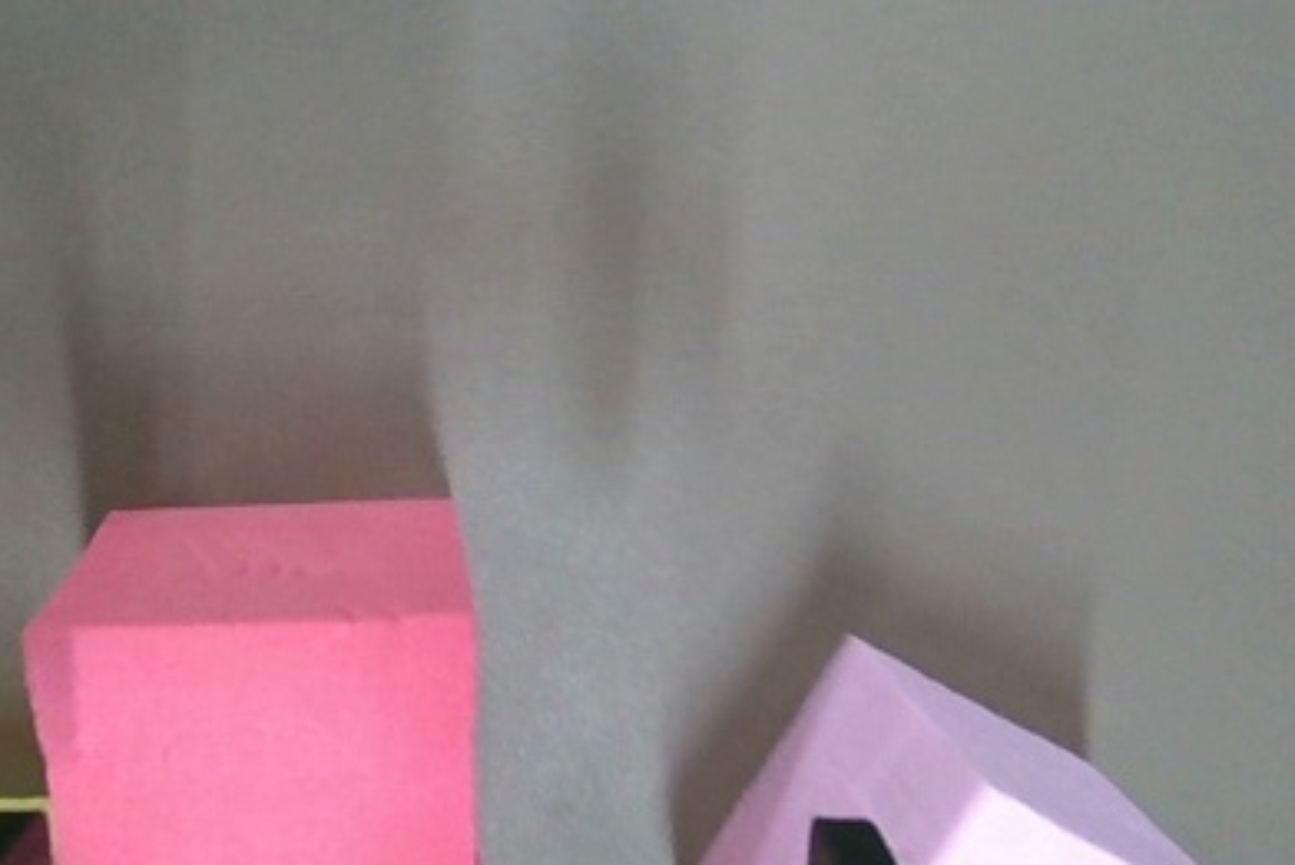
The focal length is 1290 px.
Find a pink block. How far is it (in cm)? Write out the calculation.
Pixel: (253, 674)
Edge pixels: (47, 771), (470, 744)
Size in pixels = √((470 - 47)² + (771 - 744)²) = 424 px
Physical size ≈ 5.8 cm
Distance from the camera = focal length · physical size / size in pixels = 1290 · 5.8 / 424 = 17.6 cm
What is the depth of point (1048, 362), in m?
0.238
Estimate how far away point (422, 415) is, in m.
0.229
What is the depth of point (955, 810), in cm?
19.2
